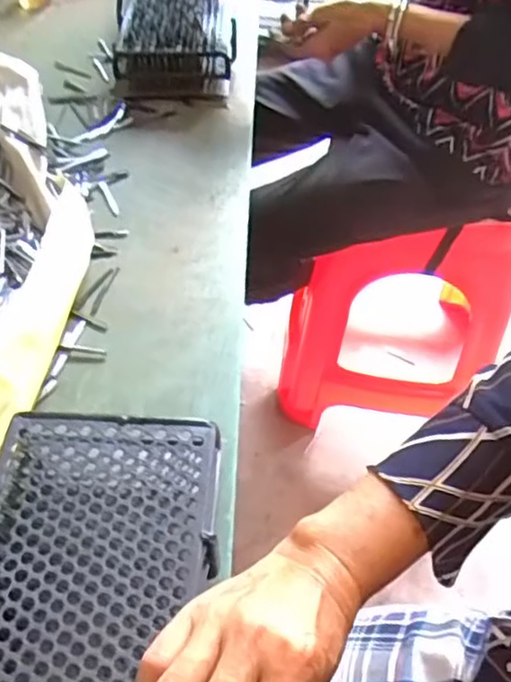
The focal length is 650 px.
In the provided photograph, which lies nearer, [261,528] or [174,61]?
[174,61]

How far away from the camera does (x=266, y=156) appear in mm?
1169

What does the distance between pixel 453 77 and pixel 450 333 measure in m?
0.697

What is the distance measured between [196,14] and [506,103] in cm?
42.0

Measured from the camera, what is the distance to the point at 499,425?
1.190 ft

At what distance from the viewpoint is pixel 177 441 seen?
44.9 cm

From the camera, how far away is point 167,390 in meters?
0.558

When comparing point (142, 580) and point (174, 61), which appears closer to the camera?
point (142, 580)

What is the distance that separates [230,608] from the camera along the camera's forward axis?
0.941 feet

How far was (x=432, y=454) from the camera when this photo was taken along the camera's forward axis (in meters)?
0.362

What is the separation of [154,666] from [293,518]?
88.6 centimetres

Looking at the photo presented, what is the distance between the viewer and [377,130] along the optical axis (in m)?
0.934

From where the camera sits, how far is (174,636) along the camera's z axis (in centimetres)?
28.6

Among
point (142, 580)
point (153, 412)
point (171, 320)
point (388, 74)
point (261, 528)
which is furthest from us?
point (261, 528)

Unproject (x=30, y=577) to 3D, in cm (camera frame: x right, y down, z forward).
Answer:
(-13.6, 14.2, 38.2)

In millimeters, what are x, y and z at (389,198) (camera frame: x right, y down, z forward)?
(175, -185, 878)

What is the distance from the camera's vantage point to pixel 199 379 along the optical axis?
1.901ft

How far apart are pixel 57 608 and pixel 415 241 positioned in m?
0.731

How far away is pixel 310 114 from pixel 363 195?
0.900 feet

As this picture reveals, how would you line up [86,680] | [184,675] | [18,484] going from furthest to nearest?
[18,484]
[86,680]
[184,675]

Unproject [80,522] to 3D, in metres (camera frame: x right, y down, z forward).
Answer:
(-0.112, 0.116, 0.408)

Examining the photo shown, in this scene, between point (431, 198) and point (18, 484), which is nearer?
point (18, 484)

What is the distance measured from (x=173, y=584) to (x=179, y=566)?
0.012 meters
